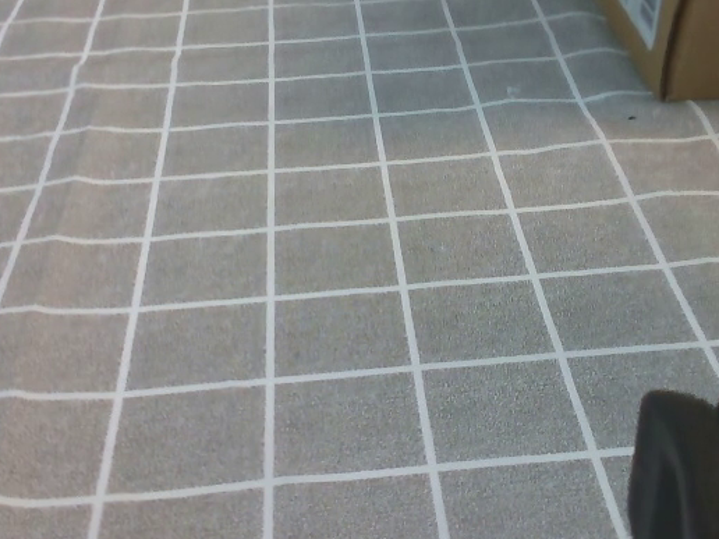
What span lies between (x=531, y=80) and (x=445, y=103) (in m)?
0.047

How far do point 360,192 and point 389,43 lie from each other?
5.02 inches

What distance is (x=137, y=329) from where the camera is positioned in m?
0.299

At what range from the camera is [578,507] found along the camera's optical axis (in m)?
0.238

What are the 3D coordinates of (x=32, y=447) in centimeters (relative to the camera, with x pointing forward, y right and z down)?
(26.3, -10.0, 5.5)

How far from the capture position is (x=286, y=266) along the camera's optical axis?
12.56 inches

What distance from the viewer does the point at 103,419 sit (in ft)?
0.884

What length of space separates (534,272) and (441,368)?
2.30 inches

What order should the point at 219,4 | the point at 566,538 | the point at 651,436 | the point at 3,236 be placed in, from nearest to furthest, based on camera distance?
the point at 651,436 → the point at 566,538 → the point at 3,236 → the point at 219,4

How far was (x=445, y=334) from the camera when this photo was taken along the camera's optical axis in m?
0.289

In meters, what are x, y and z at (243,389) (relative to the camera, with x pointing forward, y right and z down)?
(0.276, -0.038, 0.039)

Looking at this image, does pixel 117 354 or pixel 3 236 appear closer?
pixel 117 354

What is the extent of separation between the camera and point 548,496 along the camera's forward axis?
0.790ft

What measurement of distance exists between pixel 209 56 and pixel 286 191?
0.126 meters

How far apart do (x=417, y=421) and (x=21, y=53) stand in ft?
1.033

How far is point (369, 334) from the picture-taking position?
291 mm

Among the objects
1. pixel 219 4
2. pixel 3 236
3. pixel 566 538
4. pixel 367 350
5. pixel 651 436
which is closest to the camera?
pixel 651 436

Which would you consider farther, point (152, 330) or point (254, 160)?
point (254, 160)

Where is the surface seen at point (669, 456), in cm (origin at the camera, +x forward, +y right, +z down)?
(9.5, 3.5, 2.1)

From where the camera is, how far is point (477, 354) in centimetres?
28.2

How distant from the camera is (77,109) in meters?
0.408

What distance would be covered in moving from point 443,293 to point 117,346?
11.5cm

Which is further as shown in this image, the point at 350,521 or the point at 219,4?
the point at 219,4
